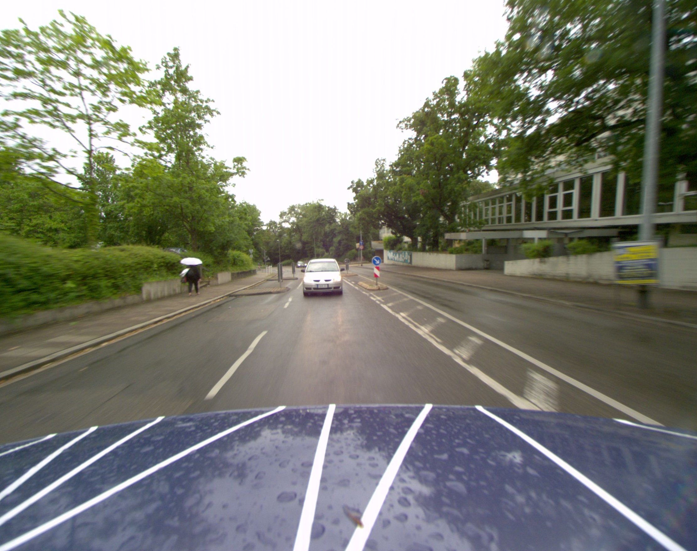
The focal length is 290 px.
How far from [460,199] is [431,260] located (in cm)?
613

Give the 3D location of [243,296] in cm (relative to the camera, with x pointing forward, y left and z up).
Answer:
(1303, 490, -94)

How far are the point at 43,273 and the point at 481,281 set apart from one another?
15665 mm

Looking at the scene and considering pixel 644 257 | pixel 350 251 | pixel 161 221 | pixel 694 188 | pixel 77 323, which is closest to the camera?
pixel 644 257

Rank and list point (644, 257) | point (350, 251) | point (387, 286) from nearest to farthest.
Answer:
point (644, 257), point (387, 286), point (350, 251)

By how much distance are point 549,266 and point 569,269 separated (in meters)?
1.05

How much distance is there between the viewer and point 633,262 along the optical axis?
21.1 ft

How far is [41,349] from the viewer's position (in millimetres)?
5319

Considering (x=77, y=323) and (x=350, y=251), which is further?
(x=350, y=251)

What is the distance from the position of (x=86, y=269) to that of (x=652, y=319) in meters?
14.2

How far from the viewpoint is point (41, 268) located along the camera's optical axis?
22.3ft

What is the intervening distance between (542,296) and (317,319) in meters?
7.11

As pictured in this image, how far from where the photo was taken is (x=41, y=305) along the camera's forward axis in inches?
259

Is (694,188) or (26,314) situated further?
(694,188)

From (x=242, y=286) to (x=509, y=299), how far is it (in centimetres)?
1496

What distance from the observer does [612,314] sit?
271 inches

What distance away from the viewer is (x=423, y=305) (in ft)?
29.8

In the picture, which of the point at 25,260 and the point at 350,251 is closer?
the point at 25,260

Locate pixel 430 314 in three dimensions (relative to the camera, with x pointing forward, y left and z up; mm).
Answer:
(7786, -2144, -1023)

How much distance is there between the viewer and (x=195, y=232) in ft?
62.6

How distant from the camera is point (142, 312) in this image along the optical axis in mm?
9100

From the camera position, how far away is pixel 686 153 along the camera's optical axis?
27.8 feet

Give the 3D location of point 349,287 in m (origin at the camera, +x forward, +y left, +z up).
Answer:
(15.30, -0.04, -0.61)
